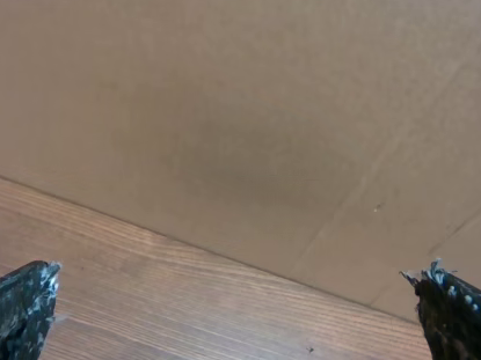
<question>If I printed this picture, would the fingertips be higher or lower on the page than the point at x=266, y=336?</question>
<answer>higher</answer>
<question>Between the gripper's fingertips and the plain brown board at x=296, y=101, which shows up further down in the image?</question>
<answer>the gripper's fingertips</answer>
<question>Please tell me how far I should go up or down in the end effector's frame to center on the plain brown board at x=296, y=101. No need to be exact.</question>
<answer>down by 5 cm</answer>
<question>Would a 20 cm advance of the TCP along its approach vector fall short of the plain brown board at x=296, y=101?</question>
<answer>yes</answer>
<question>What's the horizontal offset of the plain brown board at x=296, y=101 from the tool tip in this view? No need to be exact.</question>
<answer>right by 6 cm</answer>
